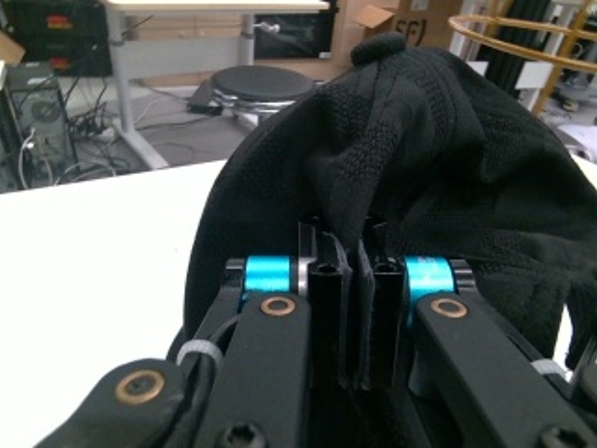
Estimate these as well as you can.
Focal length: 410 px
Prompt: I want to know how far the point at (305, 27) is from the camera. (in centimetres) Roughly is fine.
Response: 259

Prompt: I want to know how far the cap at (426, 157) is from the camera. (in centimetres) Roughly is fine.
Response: 11

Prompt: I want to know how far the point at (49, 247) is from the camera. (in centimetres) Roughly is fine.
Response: 31

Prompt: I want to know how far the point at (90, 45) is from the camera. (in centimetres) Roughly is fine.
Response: 228

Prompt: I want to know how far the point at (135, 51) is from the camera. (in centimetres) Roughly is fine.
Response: 161

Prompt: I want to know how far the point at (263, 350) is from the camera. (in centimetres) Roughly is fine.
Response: 6

